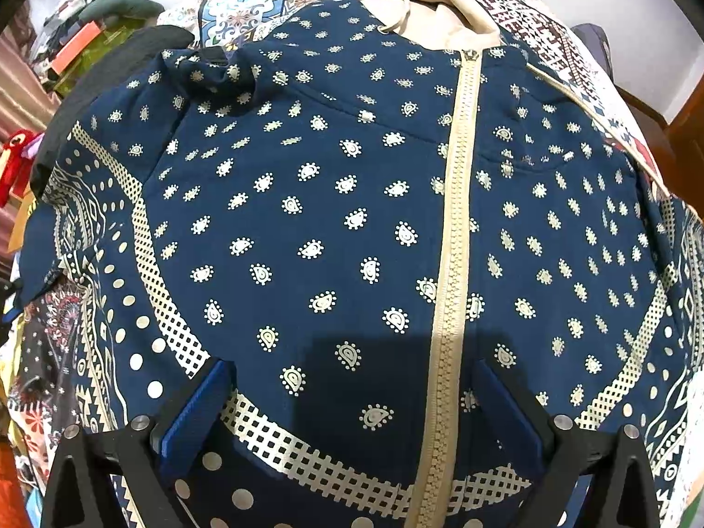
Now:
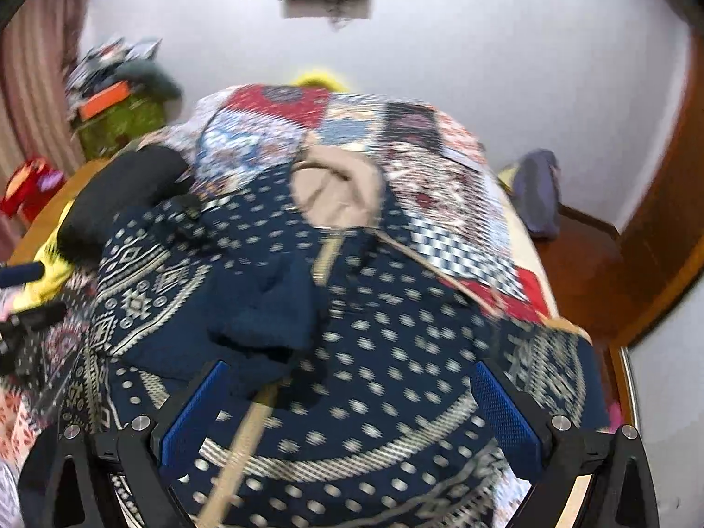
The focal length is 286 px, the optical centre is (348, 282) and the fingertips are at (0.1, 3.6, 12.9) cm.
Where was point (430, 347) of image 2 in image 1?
[613, 227]
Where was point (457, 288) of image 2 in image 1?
[623, 148]
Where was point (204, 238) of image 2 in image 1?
[242, 81]
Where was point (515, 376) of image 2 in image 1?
[681, 275]
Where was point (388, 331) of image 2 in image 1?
[573, 201]
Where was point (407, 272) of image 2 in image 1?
[568, 118]
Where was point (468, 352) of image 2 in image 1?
[644, 237]
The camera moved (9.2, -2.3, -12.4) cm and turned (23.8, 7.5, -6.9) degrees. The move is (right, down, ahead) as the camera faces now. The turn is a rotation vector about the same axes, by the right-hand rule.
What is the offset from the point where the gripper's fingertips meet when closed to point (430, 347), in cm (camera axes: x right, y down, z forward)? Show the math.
Same point in image 1: (613, 227)
Lens distortion: too large to triangulate
Depth by eye ≈ 29.0 cm
Right of the camera ≈ 8.8 cm
Down from the camera ≈ 6.9 cm
Offset = (right, down, depth) − fingertips = (8.8, 6.9, 29.0) − (0.1, 3.6, 12.9) = (8.7, 3.3, 16.1) cm
Between the fingers? no
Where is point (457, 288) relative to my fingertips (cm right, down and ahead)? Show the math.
Same point in image 1: (623, 148)
Lens distortion: too large to triangulate
Depth by eye ≈ 31.3 cm
Right of the camera ≈ 12.7 cm
Down from the camera ≈ 0.7 cm
Offset = (right, down, depth) − fingertips = (12.7, 0.7, 31.3) − (0.1, 3.6, 12.9) = (12.6, -2.9, 18.4) cm
Between the fingers? no
